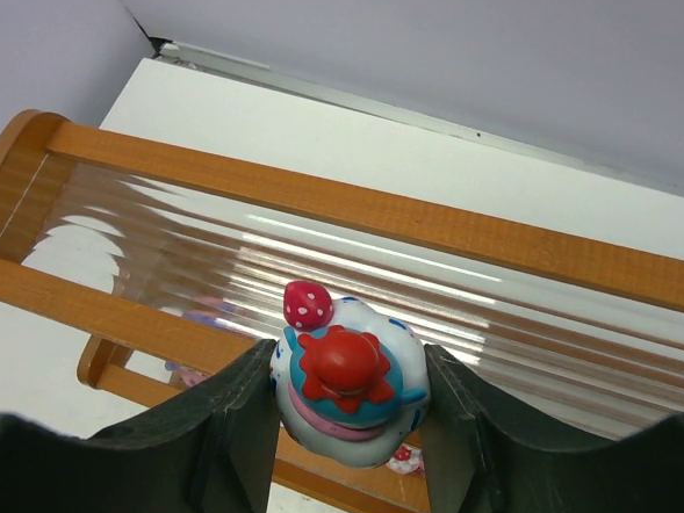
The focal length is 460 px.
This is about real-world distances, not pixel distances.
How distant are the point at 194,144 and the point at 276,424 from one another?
53.6cm

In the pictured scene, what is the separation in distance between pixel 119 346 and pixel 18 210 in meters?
0.137

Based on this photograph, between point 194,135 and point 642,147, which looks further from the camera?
point 194,135

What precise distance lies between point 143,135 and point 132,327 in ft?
1.587

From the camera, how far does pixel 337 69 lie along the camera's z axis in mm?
585

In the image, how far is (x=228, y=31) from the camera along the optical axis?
628 millimetres

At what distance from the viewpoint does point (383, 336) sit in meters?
0.118

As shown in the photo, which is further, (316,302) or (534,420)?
(316,302)

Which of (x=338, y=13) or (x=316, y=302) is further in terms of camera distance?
(x=338, y=13)

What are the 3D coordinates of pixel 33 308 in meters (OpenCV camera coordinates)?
(-0.149, 0.025, 0.221)

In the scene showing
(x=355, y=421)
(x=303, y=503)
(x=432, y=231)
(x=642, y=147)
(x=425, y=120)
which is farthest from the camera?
(x=425, y=120)

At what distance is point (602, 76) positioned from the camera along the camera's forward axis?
428 millimetres

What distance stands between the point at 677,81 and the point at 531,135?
0.151m

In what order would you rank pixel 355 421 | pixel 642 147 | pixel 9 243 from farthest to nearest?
pixel 642 147, pixel 9 243, pixel 355 421

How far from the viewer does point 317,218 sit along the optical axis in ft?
0.731

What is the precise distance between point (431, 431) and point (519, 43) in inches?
17.15

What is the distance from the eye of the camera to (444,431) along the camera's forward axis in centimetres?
9.7

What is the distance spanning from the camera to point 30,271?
0.232 meters

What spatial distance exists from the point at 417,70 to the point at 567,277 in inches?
15.86

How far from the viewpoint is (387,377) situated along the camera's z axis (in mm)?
105

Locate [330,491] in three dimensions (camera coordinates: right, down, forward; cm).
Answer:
(-1.1, 21.6, 41.5)

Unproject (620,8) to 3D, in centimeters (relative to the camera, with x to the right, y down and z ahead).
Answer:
(22.5, -20.0, 36.4)

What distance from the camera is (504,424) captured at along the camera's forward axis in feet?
0.226
